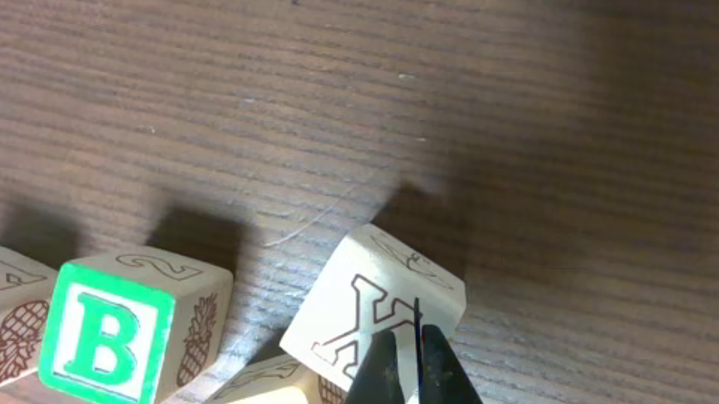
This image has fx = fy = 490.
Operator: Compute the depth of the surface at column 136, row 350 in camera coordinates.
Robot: It's 4.5 in away.
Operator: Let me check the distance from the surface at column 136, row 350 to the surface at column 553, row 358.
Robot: Just about 4.0 in.
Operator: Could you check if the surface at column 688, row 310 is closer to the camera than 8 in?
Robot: Yes
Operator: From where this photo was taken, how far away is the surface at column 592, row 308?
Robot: Depth: 4.8 in.
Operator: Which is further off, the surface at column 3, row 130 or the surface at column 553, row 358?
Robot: It's the surface at column 3, row 130.
